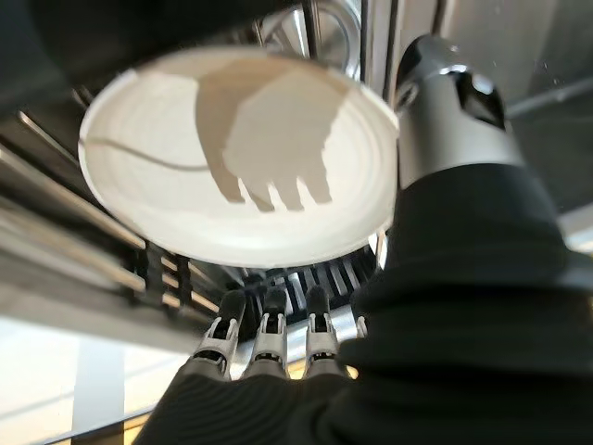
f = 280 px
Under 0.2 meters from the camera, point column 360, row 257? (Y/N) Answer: N.
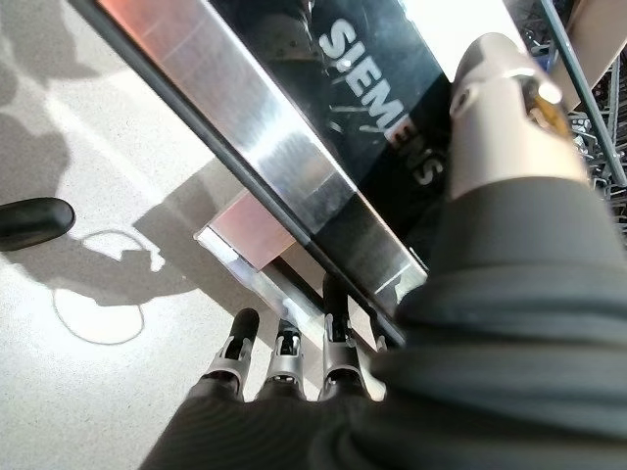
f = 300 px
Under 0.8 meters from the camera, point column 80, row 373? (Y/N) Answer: Y.
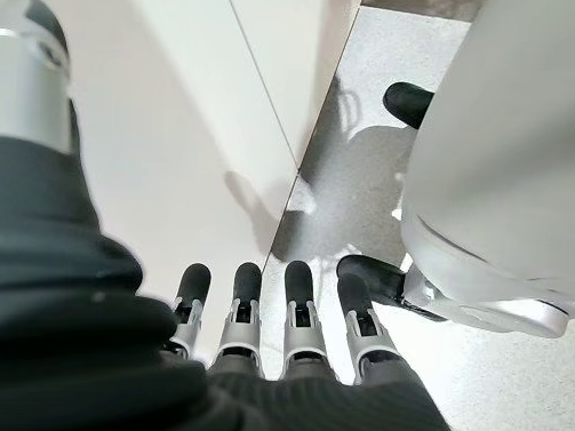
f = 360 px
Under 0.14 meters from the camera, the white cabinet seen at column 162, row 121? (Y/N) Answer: N.
